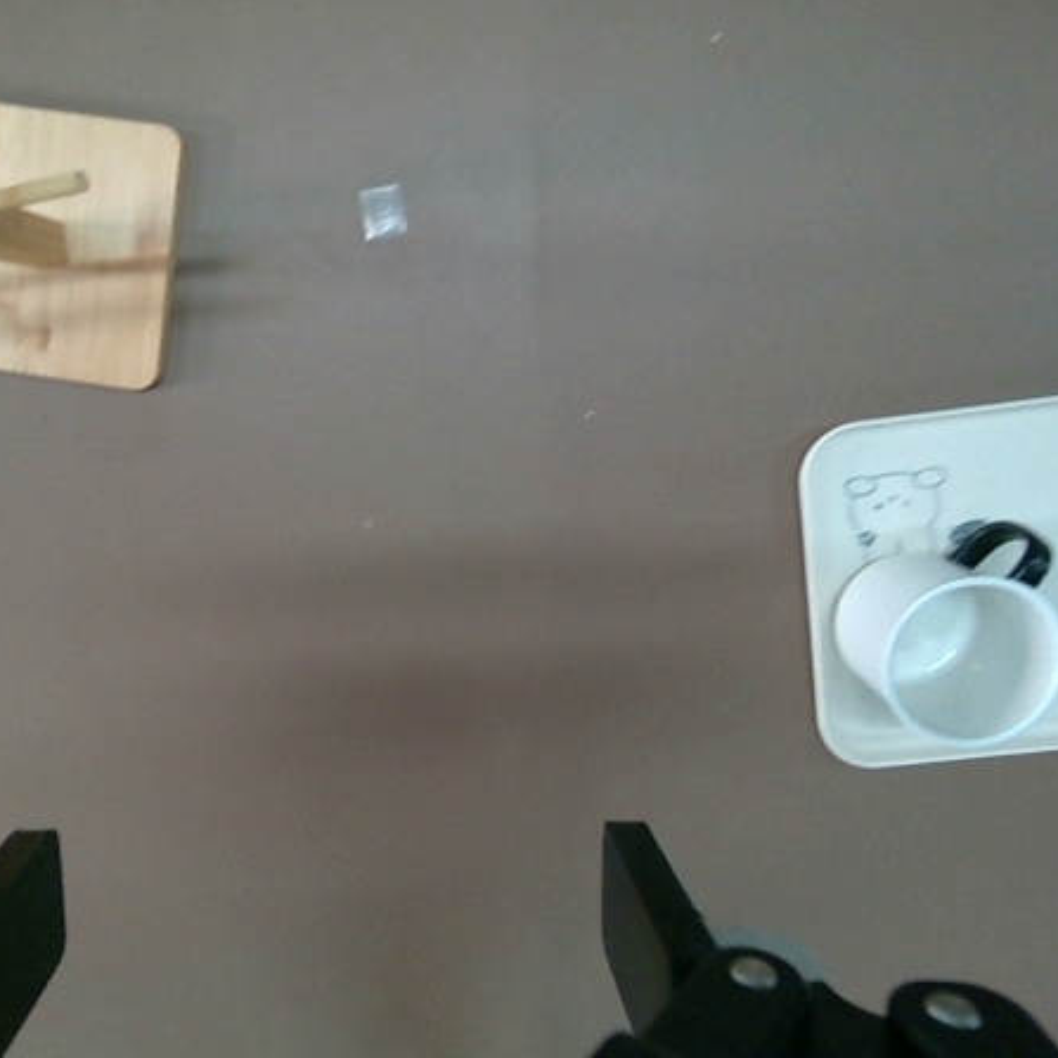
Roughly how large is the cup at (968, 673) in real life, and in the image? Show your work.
Real span ≈ 10.6 cm
Edges: (929, 555), (992, 744)
Apparent span = √((992 - 929)² + (744 - 555)²) = 199 px
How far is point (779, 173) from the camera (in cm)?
53.1
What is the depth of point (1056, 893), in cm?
58.2
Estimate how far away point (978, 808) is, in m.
0.578
